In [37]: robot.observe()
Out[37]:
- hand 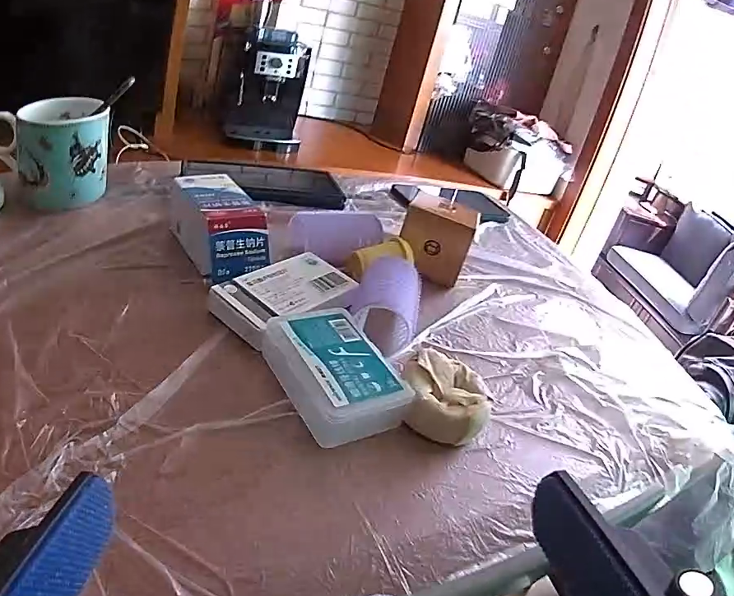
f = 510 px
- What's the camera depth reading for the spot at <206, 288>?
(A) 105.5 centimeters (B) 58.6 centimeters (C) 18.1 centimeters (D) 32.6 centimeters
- (D)
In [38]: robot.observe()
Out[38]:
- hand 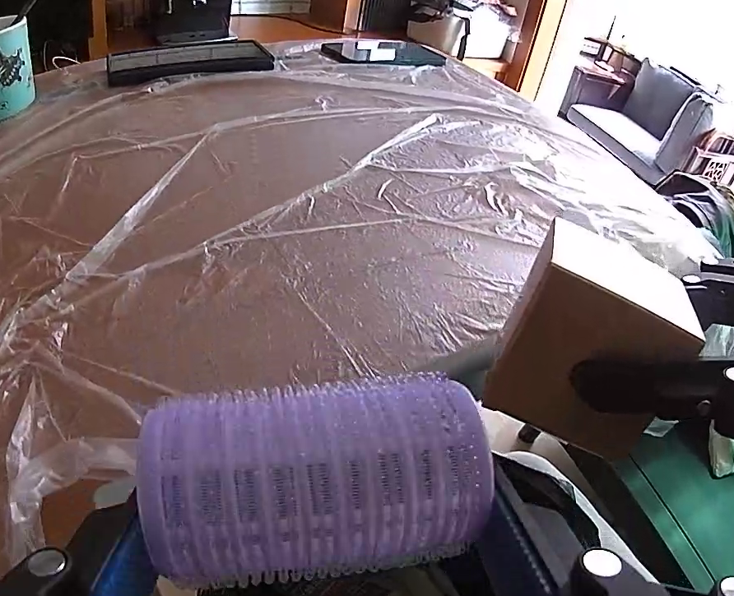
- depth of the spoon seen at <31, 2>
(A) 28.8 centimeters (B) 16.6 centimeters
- (A)
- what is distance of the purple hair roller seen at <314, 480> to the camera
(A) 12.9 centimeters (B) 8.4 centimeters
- (B)
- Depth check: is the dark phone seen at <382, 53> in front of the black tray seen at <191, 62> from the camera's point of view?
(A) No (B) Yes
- (A)
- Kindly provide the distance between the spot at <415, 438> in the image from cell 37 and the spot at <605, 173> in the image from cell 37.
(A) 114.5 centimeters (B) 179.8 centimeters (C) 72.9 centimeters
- (B)
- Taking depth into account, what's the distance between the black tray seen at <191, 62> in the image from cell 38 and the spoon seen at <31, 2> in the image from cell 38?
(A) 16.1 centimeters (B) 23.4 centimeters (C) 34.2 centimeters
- (A)
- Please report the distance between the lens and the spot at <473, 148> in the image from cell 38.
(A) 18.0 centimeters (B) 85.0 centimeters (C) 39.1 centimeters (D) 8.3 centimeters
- (C)
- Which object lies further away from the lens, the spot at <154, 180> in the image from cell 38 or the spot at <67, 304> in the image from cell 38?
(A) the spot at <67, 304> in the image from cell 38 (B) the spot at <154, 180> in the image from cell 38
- (B)
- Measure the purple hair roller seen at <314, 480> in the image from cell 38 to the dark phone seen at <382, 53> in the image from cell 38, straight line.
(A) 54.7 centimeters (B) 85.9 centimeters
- (A)
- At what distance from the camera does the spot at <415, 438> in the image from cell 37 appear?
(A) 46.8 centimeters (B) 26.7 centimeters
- (B)
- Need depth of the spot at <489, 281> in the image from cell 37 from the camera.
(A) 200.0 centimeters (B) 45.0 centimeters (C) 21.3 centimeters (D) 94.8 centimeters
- (B)
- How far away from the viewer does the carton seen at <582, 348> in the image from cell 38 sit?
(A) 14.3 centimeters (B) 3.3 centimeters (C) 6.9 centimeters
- (A)
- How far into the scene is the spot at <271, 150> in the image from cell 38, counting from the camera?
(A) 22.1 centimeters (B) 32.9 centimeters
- (B)
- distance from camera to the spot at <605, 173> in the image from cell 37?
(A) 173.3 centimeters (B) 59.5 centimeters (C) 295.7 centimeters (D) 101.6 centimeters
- (A)
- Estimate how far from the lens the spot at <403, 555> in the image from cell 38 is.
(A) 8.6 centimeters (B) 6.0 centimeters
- (A)
